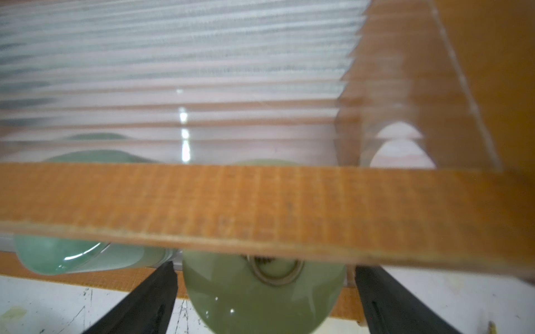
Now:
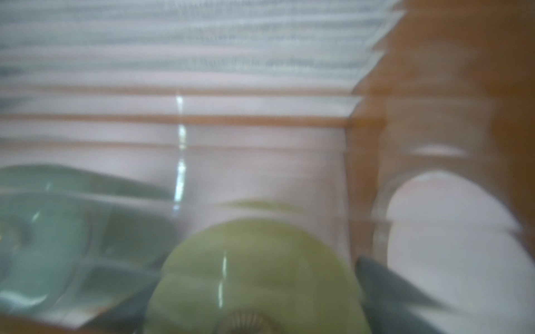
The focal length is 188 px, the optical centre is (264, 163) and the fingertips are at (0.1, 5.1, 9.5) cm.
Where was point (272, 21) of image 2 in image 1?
[270, 43]
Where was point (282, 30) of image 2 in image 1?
[278, 48]
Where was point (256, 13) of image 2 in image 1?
[257, 39]
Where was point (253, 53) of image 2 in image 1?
[254, 63]
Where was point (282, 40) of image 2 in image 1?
[279, 54]
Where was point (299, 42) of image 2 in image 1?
[294, 54]
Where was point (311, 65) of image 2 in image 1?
[304, 69]
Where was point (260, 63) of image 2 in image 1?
[260, 70]
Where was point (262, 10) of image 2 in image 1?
[262, 37]
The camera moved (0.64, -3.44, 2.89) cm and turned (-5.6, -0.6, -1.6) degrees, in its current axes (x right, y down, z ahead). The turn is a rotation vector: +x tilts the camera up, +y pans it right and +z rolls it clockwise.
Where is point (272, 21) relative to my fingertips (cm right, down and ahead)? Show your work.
Match in image 1: (270, 43)
Lens distortion: small, but non-square pixels can throw off triangulation
Depth by eye ≈ 21.0 cm
Right of the camera ≈ 0.9 cm
Down from the camera ≈ -14.9 cm
From the fingertips = (right, down, depth) - fingertips = (0.9, -14.9, 21.0) - (0.1, 5.1, 9.5) = (0.8, -20.0, 11.5) cm
Between the fingers? no
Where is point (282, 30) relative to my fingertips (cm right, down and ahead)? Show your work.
Match in image 1: (278, 48)
Lens distortion: small, but non-square pixels can throw off triangulation
Depth by eye ≈ 21.8 cm
Right of the camera ≈ 2.1 cm
Down from the camera ≈ -14.4 cm
From the fingertips = (right, down, depth) - fingertips = (2.1, -14.4, 21.8) - (0.1, 5.1, 9.5) = (2.0, -19.5, 12.3) cm
Between the fingers? no
